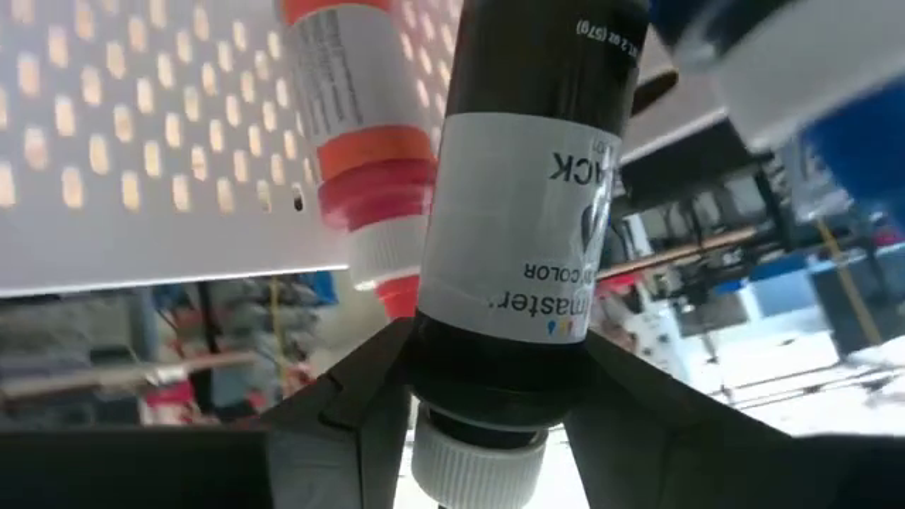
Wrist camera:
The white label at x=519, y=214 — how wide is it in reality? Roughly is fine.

Close to 31 millimetres.

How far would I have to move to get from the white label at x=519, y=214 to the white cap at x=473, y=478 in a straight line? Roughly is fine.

It's about 50 millimetres.

